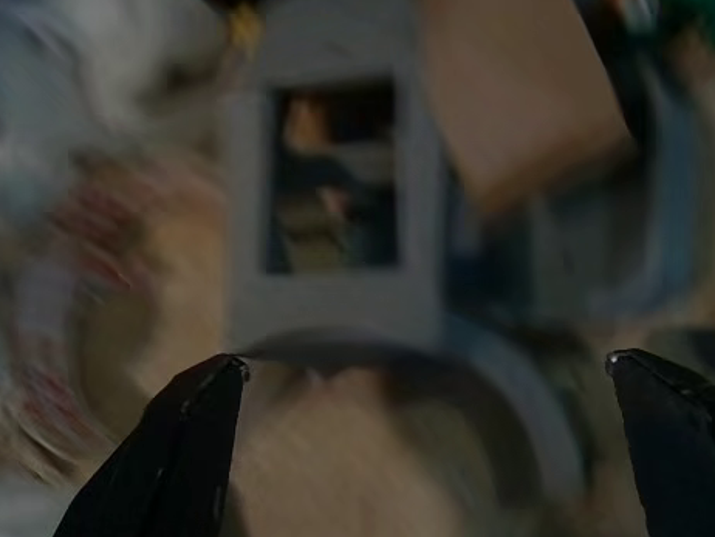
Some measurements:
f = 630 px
Input: Distance of point (110,508) from the lens? Reply in plain English.
Output: The depth of point (110,508) is 7.1cm.
Input: What's nearer the camera in this picture, point (110,463) or point (633,437)? Reply in plain English.
Output: Depth-wise, of point (110,463) and point (633,437), the nearer is point (110,463).
Input: How far does the camera sit from point (661,525)? Reply in plain English.
Output: In this image, the depth of point (661,525) is roughly 9.1cm.
Input: How far is point (646,409) from where the picture was taken? Reply in plain English.
Output: Looking through the camera, point (646,409) is about 9.6cm away.
Input: Find which of point (140,449) and point (226,413) lies farther from the camera. Reply in plain English.
Output: Measured from the camera, the farther of point (140,449) and point (226,413) is point (226,413).
